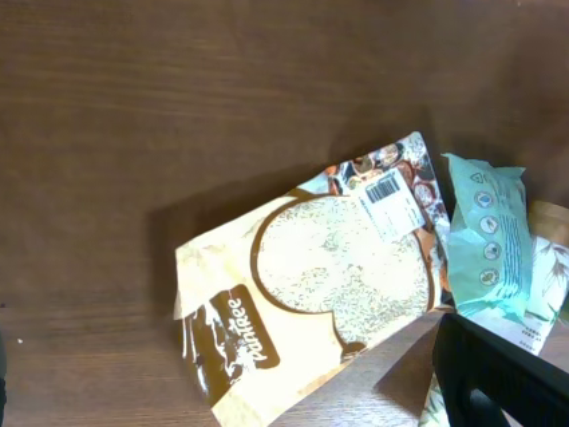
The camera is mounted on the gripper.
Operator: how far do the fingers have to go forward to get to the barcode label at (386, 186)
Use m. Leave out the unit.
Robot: 0.228
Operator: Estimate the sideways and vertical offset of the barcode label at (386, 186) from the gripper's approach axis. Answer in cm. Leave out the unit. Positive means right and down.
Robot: 12.5, 7.4
